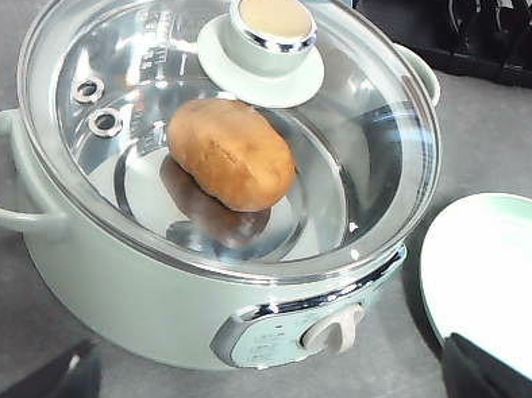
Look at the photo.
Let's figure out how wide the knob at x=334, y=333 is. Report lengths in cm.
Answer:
3.4 centimeters
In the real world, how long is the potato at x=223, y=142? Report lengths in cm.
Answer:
9.0 centimeters
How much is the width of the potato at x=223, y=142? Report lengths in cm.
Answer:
6.1 centimeters
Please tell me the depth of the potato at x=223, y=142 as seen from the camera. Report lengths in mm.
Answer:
383 millimeters
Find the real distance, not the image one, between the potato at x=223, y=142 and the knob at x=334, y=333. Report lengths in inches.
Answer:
5.4 inches
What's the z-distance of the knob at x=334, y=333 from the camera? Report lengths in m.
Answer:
0.337 meters
